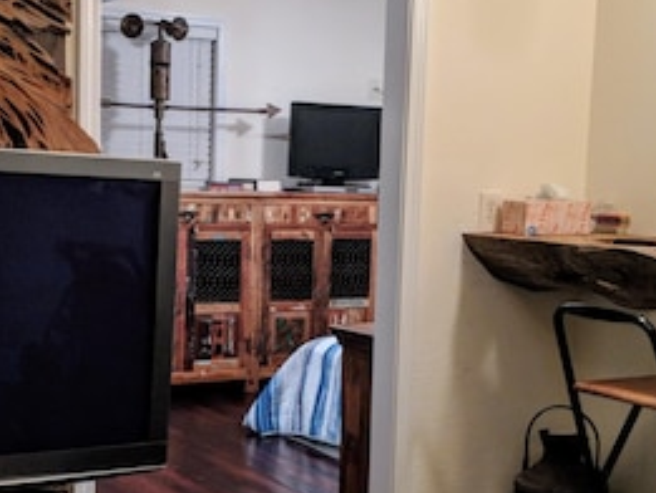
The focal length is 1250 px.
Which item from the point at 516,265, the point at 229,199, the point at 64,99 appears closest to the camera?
the point at 64,99

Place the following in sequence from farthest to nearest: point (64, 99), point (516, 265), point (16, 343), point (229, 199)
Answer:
point (229, 199) → point (516, 265) → point (64, 99) → point (16, 343)

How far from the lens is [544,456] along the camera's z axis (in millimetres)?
3636

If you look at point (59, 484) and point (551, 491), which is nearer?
point (59, 484)

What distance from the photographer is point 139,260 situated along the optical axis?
2.65 metres

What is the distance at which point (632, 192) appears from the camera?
3.73 metres

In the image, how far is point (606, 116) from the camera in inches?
150

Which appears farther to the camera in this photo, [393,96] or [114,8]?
[114,8]

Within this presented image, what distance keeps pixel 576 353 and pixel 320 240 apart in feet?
10.6

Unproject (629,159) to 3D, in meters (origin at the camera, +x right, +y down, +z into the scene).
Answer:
(0.89, -0.25, 3.73)

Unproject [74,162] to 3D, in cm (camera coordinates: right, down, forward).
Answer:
(-52, -17, 254)

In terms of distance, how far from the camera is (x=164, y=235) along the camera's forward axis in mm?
2655

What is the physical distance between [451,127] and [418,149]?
13 centimetres

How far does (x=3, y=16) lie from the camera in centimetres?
289

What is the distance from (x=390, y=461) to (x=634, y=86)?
1303 millimetres

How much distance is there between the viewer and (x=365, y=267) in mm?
7121

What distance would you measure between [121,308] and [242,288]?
413cm

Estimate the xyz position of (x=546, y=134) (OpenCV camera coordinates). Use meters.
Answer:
(0.65, -0.33, 3.79)

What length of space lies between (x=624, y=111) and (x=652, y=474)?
41.8 inches

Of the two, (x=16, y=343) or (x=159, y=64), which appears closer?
(x=16, y=343)

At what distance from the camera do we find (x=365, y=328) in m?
4.17

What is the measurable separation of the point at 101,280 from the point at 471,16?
1.51 meters

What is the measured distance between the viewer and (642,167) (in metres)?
3.70
